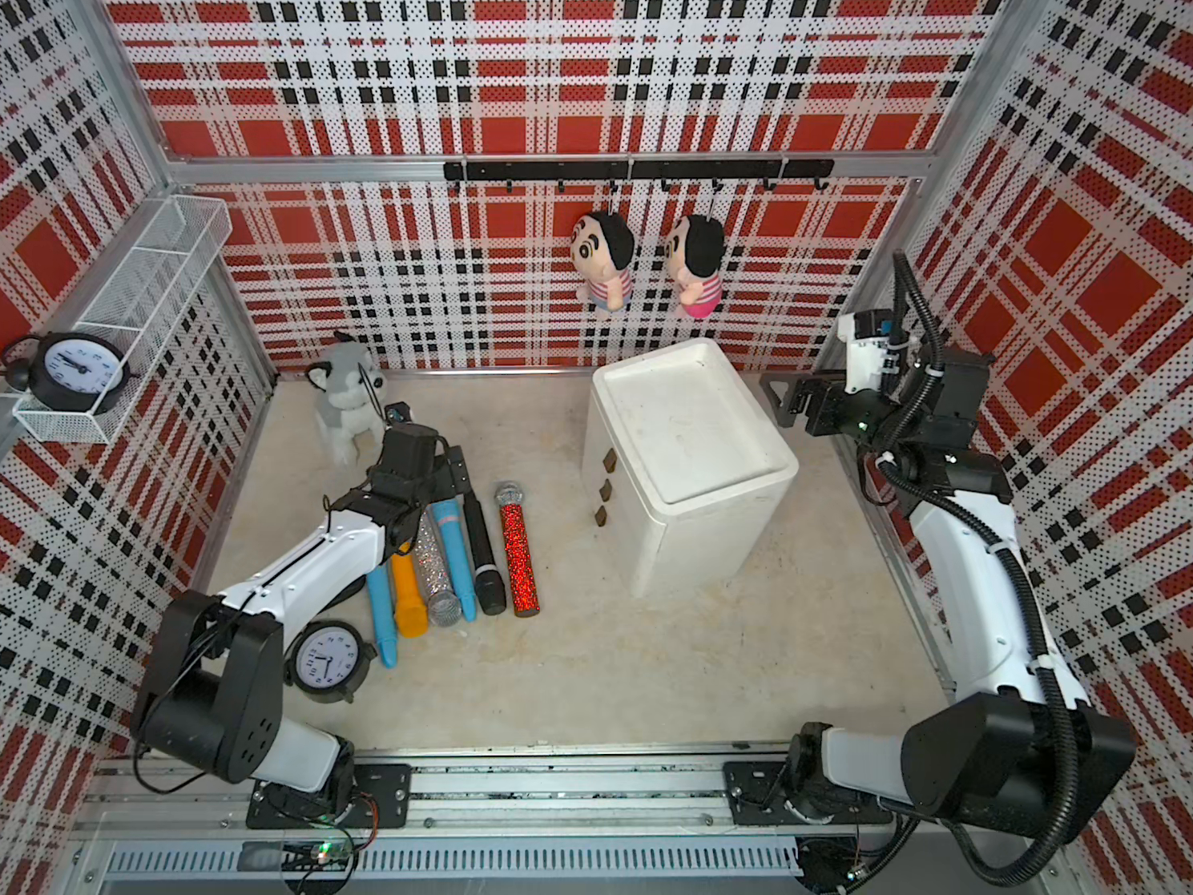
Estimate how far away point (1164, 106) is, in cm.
61.2
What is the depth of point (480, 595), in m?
0.902
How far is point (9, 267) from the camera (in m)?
0.653
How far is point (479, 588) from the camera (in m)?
0.905
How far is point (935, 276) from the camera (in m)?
0.951
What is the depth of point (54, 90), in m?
0.720
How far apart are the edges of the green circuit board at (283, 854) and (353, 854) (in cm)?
10.7
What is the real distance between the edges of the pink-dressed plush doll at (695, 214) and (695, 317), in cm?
17.0
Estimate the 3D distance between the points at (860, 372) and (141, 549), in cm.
100.0
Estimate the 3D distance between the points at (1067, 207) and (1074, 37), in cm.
20.6
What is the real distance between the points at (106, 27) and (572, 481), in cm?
93.8
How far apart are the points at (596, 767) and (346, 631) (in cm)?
39.6
